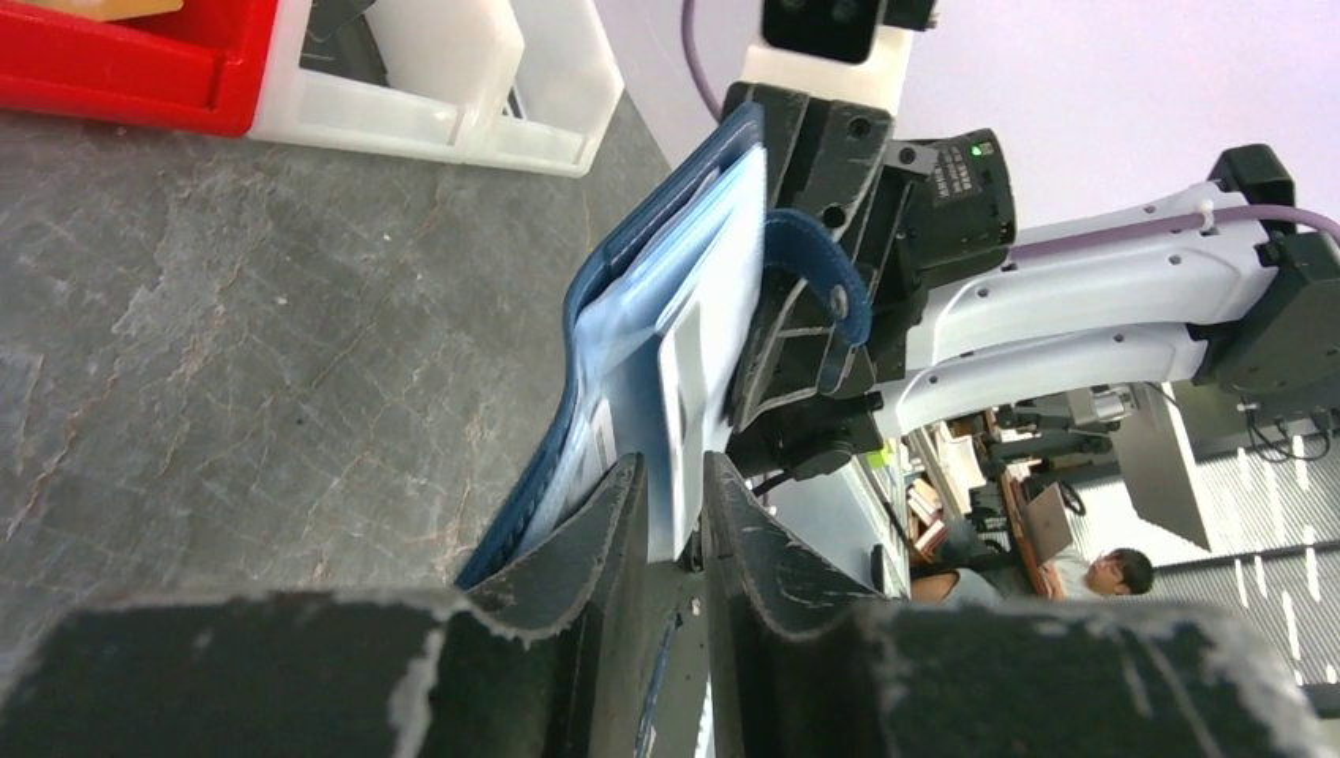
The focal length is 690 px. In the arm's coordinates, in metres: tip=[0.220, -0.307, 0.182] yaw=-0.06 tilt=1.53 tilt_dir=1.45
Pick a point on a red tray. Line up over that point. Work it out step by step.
Red tray: at (165, 71)
Going straight down, the gripper lands at: (250, 609)
Gap right in the image ~ -0.104 m
Gap up in the image ~ 0.139 m
Image right, in the arm's axes = (cos(yaw), sin(yaw)) = (cos(-0.06), sin(-0.06)) = (0.998, -0.060)
Image up, in the arm's axes = (-sin(yaw), cos(yaw)) = (0.060, 0.998)
Move = gap right * image right + gap up * image up = -0.104 * (0.998, -0.060) + 0.139 * (0.060, 0.998) = (-0.095, 0.145) m
Goal = tip + move = (0.220, -0.307) + (-0.095, 0.145) = (0.125, -0.162) m
Distance to move = sqrt((-0.095)**2 + 0.145**2) = 0.173 m
Already lined up (within 0.02 m)? 0.173 >= 0.02, so no
